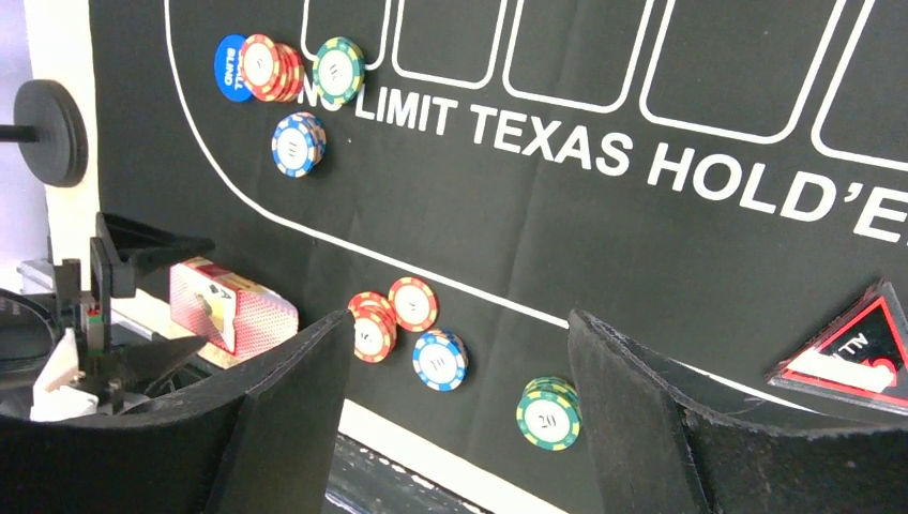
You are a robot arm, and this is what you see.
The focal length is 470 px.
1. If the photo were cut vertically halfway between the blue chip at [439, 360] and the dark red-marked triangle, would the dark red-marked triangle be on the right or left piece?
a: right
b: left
a
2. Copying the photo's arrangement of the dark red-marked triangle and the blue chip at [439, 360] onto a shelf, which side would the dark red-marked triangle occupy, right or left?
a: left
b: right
b
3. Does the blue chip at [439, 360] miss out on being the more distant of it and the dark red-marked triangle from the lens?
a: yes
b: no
b
